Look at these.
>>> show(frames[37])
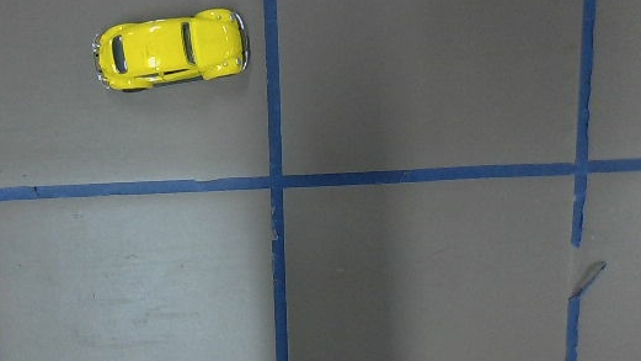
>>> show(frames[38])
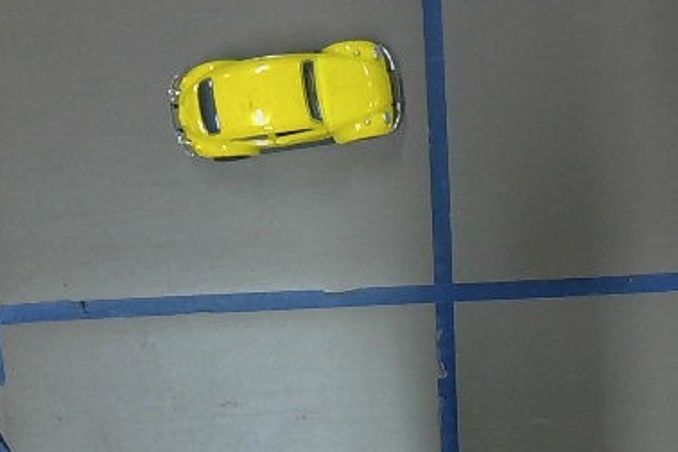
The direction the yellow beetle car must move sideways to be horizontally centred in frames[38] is right.
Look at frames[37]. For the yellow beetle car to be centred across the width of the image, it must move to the right.
